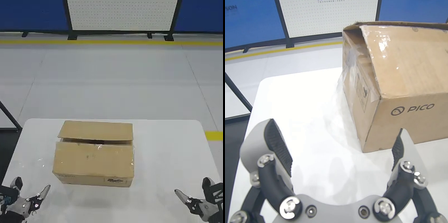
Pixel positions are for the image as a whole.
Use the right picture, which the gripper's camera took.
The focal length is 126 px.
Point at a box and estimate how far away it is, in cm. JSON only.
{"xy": [426, 84], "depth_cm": 16.1}
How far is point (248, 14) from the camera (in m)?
1.549
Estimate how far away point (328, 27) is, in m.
1.979
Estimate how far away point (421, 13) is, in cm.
198.1
